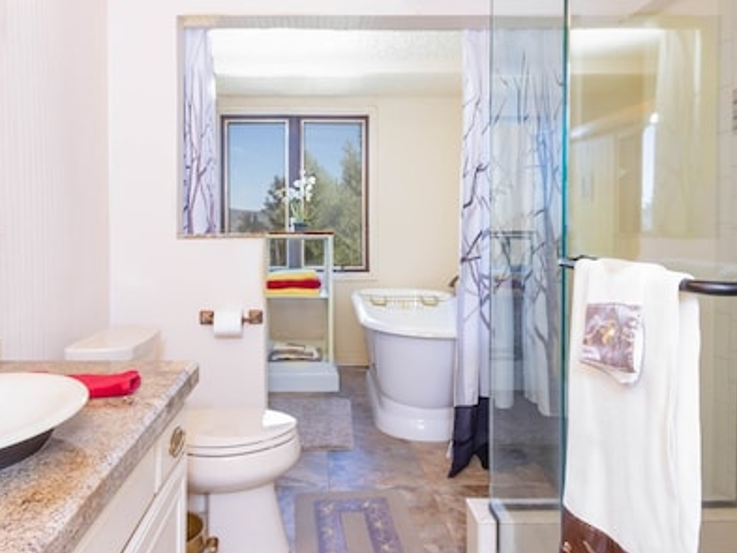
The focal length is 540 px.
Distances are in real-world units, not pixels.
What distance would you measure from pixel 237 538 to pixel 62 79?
5.53 ft

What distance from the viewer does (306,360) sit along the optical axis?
12.7 feet

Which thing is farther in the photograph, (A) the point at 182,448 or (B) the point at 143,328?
(B) the point at 143,328

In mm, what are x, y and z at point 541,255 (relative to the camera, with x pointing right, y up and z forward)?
(575, 76, 1857)

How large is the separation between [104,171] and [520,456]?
1.90m

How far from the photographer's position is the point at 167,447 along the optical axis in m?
1.20

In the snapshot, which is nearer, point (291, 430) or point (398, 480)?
point (291, 430)

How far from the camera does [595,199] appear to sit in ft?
5.34

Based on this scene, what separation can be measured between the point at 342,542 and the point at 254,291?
1.02 meters

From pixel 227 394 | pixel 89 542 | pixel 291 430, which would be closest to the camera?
pixel 89 542

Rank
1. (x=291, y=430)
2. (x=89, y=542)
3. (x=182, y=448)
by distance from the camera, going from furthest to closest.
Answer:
(x=291, y=430)
(x=182, y=448)
(x=89, y=542)

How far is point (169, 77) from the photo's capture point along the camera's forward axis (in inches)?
85.0

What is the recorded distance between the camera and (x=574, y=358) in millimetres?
1233

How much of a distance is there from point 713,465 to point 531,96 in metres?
1.23

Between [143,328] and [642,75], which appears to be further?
[143,328]

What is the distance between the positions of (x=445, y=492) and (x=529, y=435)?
81cm

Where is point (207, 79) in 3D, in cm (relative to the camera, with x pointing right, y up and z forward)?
(-76, 93, 241)

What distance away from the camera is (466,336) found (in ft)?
8.44

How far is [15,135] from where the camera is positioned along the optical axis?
1446mm

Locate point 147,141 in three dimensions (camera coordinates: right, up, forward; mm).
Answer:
(-936, 572, 2171)

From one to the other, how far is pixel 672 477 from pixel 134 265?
1.99 metres

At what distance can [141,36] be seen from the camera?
2.12 metres

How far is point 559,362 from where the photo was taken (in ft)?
5.32
